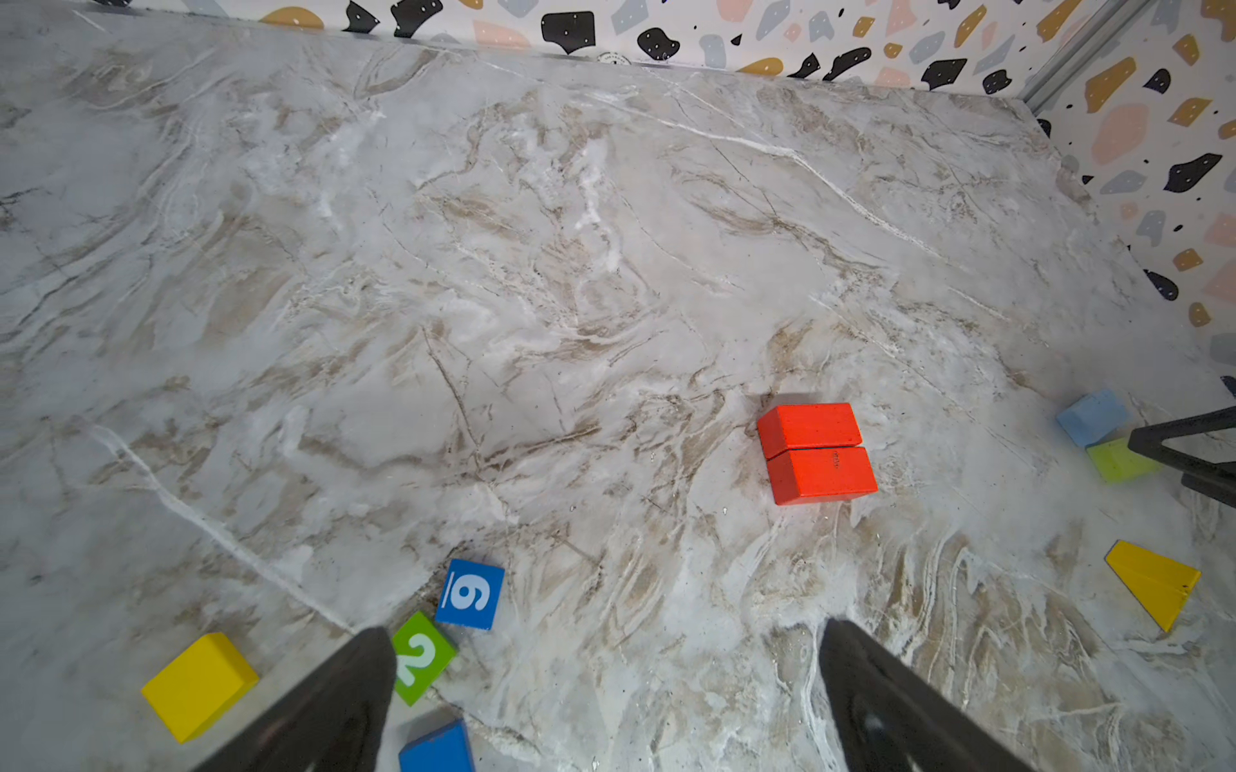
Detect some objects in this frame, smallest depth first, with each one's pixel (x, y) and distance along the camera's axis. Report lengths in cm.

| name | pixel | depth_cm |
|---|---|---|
| yellow block | [210, 677] | 20.3 |
| blue block | [470, 597] | 23.5 |
| red block | [806, 476] | 28.4 |
| red block | [785, 428] | 29.5 |
| blue block | [1096, 415] | 37.6 |

